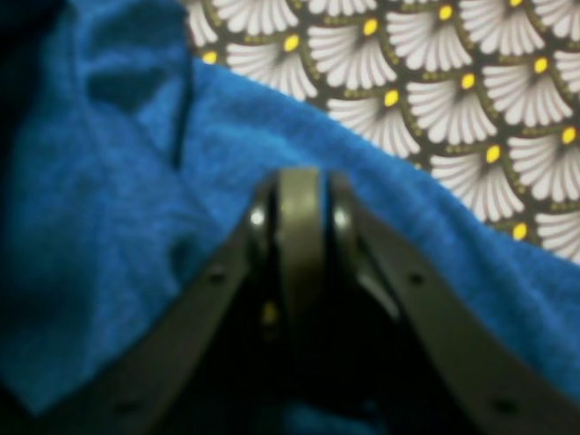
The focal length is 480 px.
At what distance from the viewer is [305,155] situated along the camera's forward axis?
0.480ft

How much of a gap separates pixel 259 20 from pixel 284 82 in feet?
0.078

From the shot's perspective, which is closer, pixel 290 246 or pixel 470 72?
pixel 290 246

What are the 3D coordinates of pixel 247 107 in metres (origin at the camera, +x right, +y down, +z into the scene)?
(-0.013, -0.033, 0.149)

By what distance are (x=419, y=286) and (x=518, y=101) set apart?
0.360ft

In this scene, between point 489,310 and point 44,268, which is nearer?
point 44,268

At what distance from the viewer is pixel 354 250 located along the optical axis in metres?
0.092

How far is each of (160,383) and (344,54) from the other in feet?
0.427

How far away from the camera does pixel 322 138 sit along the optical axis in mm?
149

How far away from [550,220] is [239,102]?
0.342 ft

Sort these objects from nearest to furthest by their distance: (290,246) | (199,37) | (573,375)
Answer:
(290,246) < (573,375) < (199,37)

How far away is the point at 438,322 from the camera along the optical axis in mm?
71

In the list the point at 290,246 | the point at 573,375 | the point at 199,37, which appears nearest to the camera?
the point at 290,246

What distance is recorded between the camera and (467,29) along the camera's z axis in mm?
166

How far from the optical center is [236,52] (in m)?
0.161

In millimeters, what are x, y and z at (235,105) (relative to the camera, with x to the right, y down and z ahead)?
(-16, -34, 149)

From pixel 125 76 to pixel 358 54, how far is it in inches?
2.96

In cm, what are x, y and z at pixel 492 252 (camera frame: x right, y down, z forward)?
(6.1, 1.1, 14.0)

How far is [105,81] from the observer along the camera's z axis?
0.128 m

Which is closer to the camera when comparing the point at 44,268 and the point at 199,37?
the point at 44,268

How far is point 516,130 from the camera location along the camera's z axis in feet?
0.514

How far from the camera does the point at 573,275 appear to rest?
14.0 cm

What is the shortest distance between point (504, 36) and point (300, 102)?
7.8cm
